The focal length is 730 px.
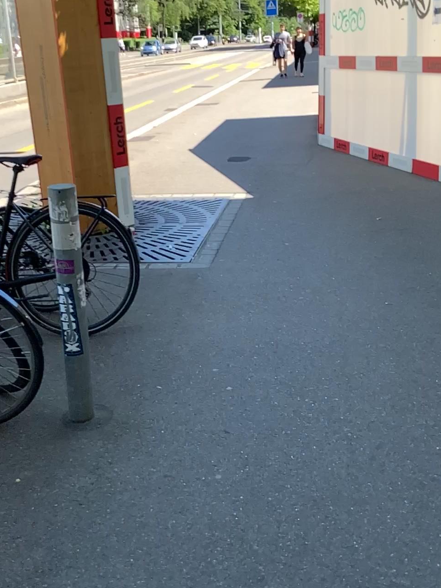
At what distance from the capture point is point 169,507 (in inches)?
94.3

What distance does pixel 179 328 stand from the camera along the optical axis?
12.5 feet

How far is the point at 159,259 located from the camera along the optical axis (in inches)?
196

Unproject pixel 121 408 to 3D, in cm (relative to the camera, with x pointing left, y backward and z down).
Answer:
(41, -304, 47)

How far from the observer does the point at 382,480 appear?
2463 mm

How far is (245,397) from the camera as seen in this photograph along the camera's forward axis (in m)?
3.06

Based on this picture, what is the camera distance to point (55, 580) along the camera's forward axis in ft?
6.91

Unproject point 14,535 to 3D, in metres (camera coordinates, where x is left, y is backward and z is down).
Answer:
(0.64, -2.30, 0.74)

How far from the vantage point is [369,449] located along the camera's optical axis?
8.67 ft

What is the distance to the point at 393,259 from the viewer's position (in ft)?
15.3

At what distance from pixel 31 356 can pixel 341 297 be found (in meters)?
1.89

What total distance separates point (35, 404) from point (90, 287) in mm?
1409

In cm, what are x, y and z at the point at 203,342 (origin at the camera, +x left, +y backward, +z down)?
(8, -363, 24)

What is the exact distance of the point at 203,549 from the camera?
2.20 metres
